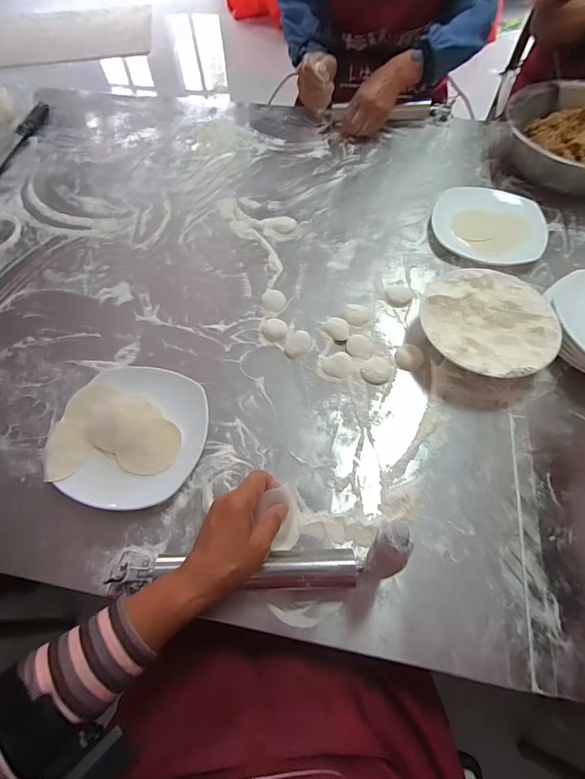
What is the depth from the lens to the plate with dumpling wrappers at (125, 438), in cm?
47.6
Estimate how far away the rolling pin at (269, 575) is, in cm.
38.8
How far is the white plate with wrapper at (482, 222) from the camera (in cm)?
63.7
